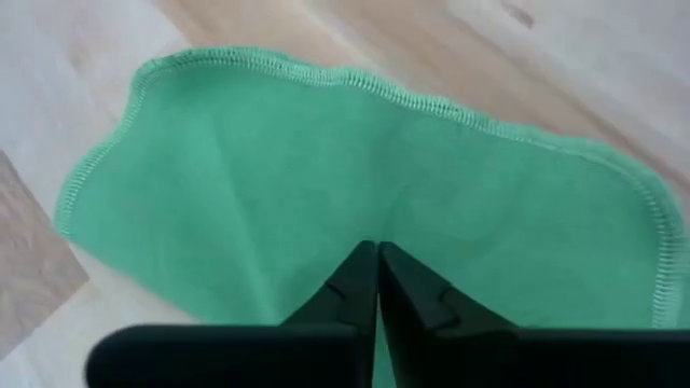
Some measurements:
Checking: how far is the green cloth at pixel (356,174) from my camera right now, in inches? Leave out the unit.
4.8

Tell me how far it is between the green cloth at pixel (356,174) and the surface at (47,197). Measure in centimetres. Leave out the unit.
12.2

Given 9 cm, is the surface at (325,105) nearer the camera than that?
No

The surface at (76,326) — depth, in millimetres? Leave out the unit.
123

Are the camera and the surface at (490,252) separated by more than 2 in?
Yes

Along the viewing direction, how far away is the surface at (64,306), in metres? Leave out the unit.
0.126

